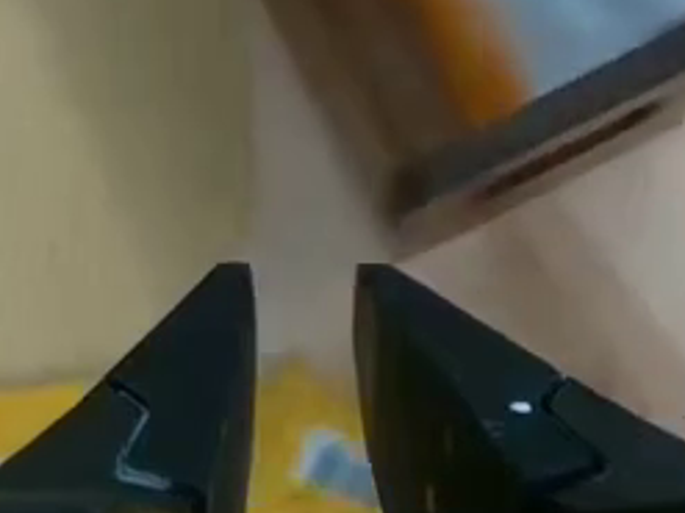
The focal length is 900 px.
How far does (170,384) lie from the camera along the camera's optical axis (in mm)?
74

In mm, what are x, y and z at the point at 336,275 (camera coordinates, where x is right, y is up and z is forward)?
(-2, -4, 227)

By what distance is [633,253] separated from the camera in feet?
0.730

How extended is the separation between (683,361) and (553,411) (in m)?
0.156

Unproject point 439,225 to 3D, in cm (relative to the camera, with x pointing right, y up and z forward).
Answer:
(2.1, 0.7, 20.4)

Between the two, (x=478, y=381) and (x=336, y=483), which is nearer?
(x=478, y=381)

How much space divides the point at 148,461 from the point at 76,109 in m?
0.193

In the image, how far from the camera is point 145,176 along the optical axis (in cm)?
23.3

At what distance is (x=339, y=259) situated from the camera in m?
0.228

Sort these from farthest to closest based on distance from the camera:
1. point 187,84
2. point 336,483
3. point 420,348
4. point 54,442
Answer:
point 187,84 → point 336,483 → point 420,348 → point 54,442

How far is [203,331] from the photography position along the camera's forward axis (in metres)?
0.085

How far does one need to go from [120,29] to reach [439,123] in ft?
0.297

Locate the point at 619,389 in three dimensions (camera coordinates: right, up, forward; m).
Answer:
(0.062, -0.030, 0.219)

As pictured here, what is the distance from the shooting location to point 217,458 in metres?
0.065

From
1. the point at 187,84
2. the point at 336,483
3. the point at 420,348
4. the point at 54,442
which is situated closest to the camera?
the point at 54,442

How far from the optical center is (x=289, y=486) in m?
0.217

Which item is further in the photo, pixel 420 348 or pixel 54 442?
pixel 420 348

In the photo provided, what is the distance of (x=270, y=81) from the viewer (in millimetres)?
235

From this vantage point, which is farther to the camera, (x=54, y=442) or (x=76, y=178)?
(x=76, y=178)

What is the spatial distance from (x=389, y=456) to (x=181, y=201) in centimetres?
14.7

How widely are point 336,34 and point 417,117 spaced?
1.19 inches

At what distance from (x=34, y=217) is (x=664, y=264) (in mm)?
157

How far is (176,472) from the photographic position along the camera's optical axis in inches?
2.41
